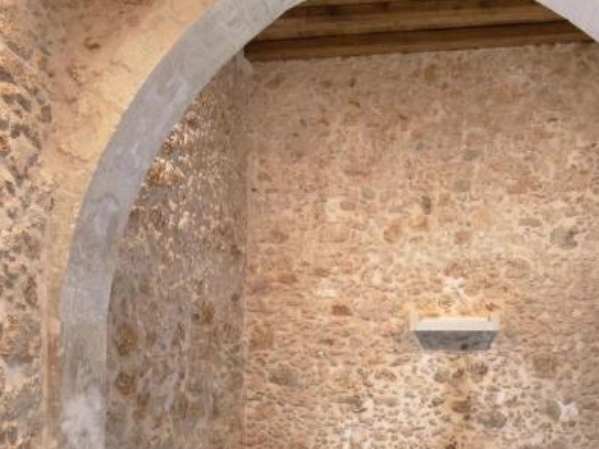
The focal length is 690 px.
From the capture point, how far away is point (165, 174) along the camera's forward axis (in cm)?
460

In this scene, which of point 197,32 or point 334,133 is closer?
point 197,32

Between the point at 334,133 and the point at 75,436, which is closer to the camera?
the point at 75,436

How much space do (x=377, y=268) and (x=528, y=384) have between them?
152 cm

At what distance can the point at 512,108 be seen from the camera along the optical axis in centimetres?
535

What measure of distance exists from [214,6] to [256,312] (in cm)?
319

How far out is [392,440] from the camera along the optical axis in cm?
538

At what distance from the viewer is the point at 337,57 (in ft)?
19.0

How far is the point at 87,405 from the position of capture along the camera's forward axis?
3.10m

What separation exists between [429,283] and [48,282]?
317 centimetres

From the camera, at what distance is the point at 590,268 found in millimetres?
5050

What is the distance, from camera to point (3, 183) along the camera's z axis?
2751 mm

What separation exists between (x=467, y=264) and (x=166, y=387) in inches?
94.7

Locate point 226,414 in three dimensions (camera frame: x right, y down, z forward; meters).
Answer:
(-0.52, 1.48, 5.41)

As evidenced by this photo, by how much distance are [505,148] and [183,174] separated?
2434 mm

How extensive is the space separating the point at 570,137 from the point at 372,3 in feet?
5.96

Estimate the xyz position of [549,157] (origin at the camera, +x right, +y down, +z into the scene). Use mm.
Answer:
(1989, -531, 5238)

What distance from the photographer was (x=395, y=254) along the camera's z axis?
5504 mm

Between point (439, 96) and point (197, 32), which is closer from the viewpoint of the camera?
point (197, 32)

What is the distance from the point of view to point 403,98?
5614 mm

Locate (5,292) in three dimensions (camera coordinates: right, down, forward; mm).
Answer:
(-1020, 262, 2720)
